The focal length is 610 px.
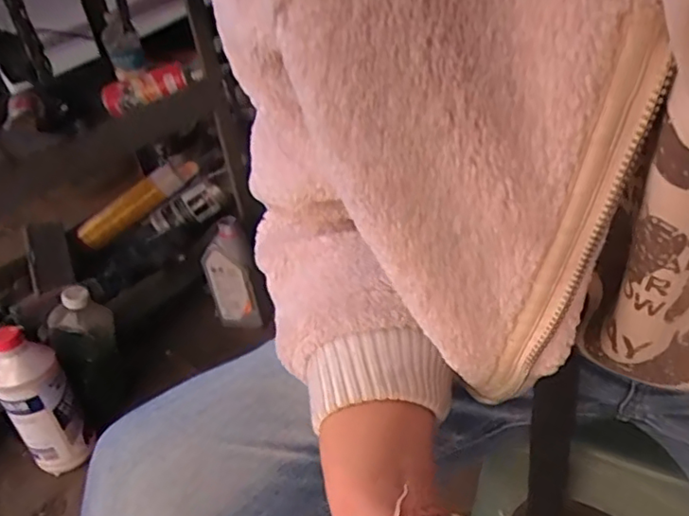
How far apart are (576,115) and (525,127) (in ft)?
0.061

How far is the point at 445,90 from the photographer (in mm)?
223

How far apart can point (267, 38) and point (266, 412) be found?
251mm

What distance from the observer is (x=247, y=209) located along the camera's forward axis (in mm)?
1297

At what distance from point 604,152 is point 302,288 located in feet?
0.600

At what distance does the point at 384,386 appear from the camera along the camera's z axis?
1.002ft

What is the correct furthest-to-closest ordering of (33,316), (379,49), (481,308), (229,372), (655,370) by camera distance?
(33,316) > (229,372) > (655,370) > (481,308) > (379,49)

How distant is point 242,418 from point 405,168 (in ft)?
0.795

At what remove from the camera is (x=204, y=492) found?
39.3 centimetres

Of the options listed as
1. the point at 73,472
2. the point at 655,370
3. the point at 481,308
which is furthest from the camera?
the point at 73,472

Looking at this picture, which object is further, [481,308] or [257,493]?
[257,493]

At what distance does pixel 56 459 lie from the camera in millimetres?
918

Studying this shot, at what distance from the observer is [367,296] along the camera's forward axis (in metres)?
0.332

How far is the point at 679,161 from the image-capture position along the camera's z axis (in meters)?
0.209

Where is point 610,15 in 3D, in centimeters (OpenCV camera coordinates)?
(8.5, -7.7, 19.9)

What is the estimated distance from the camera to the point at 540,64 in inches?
8.64

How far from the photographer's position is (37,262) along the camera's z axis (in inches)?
48.77

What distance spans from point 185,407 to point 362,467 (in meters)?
0.185

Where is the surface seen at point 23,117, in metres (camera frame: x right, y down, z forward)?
(-0.577, -0.248, 1.142)

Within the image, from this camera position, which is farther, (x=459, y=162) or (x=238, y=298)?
(x=238, y=298)

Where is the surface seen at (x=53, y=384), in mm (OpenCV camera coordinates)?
(-420, 185, 882)

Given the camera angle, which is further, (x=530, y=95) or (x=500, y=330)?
(x=500, y=330)

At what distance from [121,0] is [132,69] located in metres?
0.176
